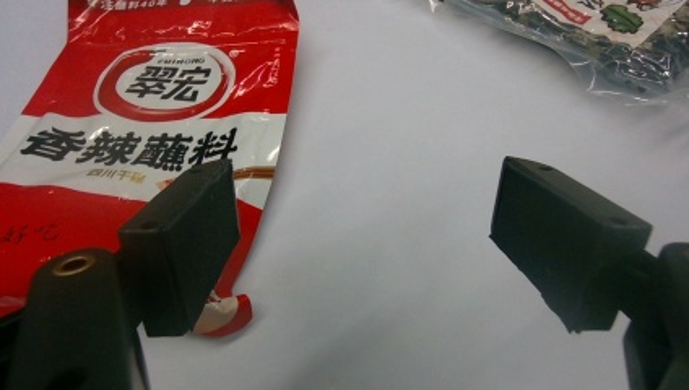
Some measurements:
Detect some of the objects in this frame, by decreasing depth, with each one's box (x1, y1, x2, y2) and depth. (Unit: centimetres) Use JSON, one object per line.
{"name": "clear plastic food bag", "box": [431, 0, 689, 104], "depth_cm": 21.0}
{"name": "red seasoning packet", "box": [0, 0, 299, 336], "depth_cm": 20.3}

